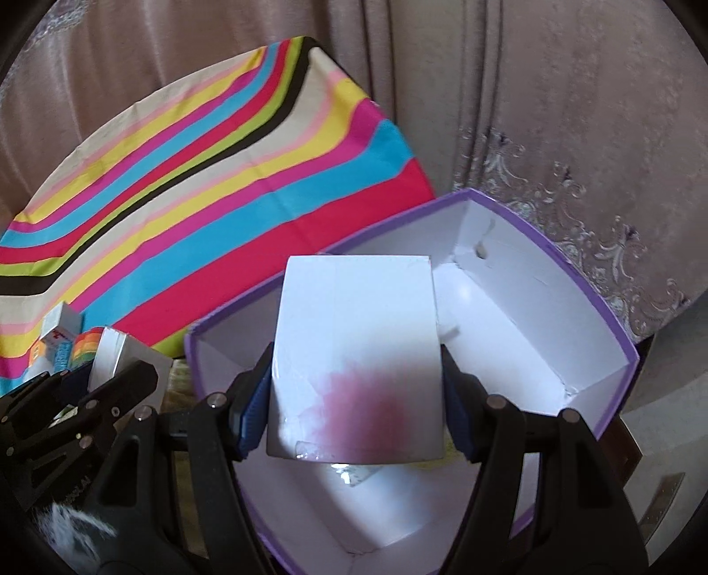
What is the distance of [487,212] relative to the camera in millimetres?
251

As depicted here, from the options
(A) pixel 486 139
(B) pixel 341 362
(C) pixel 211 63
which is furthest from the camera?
(A) pixel 486 139

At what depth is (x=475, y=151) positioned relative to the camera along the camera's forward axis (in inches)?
32.72

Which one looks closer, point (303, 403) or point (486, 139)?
point (303, 403)

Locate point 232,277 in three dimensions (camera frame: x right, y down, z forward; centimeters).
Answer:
(-10.9, 0.2, 22.0)

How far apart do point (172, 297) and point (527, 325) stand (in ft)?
1.216

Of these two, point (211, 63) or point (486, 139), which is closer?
point (211, 63)

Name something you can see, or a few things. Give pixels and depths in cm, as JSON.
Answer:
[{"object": "pink blotch", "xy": [363, 416], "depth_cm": 8.7}]

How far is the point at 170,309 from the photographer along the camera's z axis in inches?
8.10

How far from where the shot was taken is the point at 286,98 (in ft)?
1.243

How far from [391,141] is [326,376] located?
11.13 inches

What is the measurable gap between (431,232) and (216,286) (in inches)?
8.41

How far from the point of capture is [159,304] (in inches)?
8.31

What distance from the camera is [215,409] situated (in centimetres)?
6.8

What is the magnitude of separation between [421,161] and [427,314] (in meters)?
0.888

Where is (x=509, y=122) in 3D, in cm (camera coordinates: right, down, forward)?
(45.8, -46.3, 63.4)

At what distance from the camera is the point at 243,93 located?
1.467 ft

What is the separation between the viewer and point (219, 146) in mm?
410
